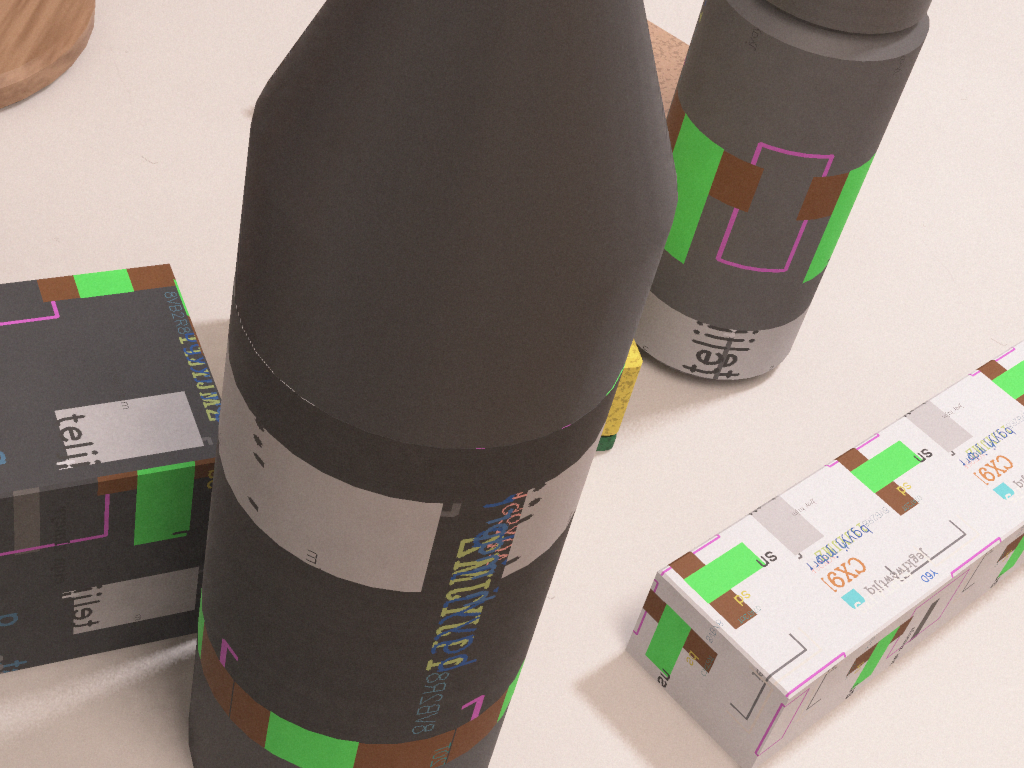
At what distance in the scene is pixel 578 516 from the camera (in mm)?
494

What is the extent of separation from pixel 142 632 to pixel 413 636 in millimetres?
119

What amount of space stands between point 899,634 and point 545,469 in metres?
0.182

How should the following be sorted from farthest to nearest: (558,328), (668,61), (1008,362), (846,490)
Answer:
(668,61), (1008,362), (846,490), (558,328)

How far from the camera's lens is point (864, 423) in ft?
1.788

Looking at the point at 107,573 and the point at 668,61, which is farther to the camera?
the point at 668,61

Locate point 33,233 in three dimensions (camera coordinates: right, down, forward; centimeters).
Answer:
(-15.0, -4.7, 53.2)

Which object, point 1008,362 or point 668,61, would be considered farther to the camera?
point 668,61

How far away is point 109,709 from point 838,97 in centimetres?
24.9

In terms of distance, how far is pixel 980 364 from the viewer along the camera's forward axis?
0.577 m

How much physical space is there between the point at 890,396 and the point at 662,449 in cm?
8.8

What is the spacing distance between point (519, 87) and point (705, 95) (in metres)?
0.228

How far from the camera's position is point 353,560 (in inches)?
12.65

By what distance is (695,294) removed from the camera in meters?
0.516

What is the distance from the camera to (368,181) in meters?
0.269

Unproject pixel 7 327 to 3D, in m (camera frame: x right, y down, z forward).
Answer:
(-0.121, -0.014, 0.409)

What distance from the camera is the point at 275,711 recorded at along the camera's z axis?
0.364 metres

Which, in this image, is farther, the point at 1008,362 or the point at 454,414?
the point at 1008,362

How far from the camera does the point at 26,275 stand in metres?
0.519

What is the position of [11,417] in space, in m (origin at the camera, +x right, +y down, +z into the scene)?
(-0.115, 0.008, 0.390)

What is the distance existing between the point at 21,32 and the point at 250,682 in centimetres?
30.4

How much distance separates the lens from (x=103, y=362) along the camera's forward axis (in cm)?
40.7

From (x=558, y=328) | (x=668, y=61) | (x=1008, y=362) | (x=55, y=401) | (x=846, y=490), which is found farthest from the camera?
(x=668, y=61)
